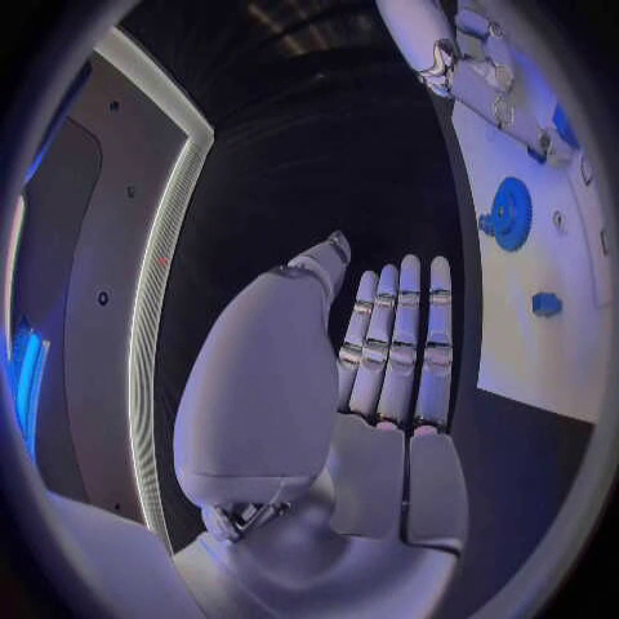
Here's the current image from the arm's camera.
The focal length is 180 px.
Point (176, 230) — depth in centimeters? -> Somewhere near 98.4 centimeters.
Point (172, 200) — depth in centimeters? -> Somewhere near 95.6 centimeters.
Point (208, 308) — depth in centimeters? -> Somewhere near 73.1 centimeters.
